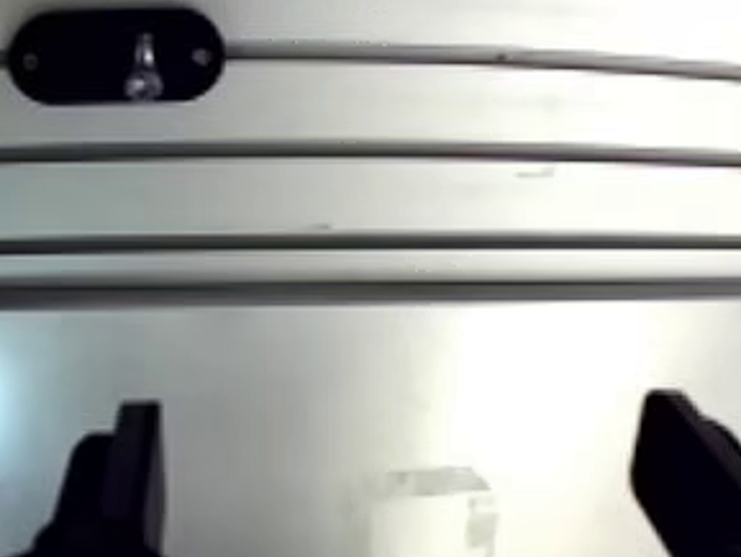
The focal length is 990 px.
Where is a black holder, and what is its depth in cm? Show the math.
Pixel: (67, 57)
Endpoints: (6, 58), (224, 52)
Size in pixels = sqrt((224 - 6)**2 + (58 - 52)**2) = 218 px
Physical size ~ 10.5 cm
Distance from the camera = focal length * physical size / size in pixels = 990 * 10.5 / 218 = 47.7 cm
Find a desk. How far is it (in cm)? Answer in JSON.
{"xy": [306, 201], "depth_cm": 50.4}
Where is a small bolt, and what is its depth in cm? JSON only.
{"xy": [142, 62], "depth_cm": 43.4}
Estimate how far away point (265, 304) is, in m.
0.518
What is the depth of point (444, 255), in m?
0.522
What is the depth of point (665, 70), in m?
0.484
